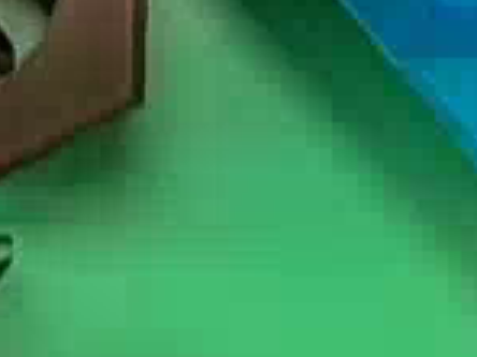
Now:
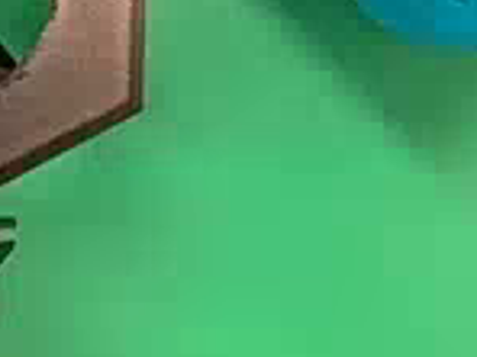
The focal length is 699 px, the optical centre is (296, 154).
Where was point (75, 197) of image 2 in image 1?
out of view
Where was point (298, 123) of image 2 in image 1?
[388, 305]
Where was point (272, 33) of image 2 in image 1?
[363, 193]
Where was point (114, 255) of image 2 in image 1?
out of view
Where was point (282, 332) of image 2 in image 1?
out of view
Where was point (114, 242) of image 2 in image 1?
out of view
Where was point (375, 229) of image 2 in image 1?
out of view
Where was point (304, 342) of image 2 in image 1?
out of view
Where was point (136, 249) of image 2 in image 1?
out of view
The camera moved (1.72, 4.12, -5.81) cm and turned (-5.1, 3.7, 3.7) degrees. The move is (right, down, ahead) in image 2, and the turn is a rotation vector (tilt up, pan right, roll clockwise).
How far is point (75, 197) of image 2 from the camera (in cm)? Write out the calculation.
In image 1: out of view, so can't triangulate
Estimated depth: about 26.7 cm
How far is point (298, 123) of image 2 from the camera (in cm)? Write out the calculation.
In image 1: (388, 305)
Lens distortion: small
Corrected for the turn = (388, 305) rotated by (5.1, -3.7, -3.7) degrees = (349, 236)
Parallax in y = 236 - 123 = 113 px
Pixels from centre = 236 - 154 = 82 px
Depth = (focal length * move down - pixels from centre * move ahead) / parallax = (699 * 4.12 - 82 * (-5.81)) / 113 = (2879.88 - (-476.42)) / 113 = 3356.3 / 113 = 29.7 cm
